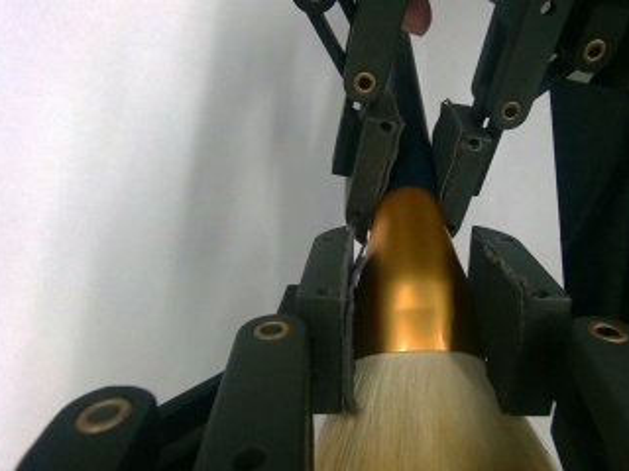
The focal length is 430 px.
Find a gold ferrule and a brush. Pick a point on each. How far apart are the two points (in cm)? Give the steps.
Gold ferrule: at (413, 307), depth ~ 8.1 cm
Brush: at (401, 432), depth ~ 6.3 cm
Difference in the image plane ~ 1.6 cm
Depth difference = 8.1 - 6.3 = 1.8 cm
Total distance = sqrt(difference in the image plane**2 + depth difference**2) = sqrt(1.6**2 + 1.8**2) = 2.4 cm
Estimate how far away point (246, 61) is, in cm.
20.9
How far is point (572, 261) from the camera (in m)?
0.31
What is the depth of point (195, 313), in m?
0.18
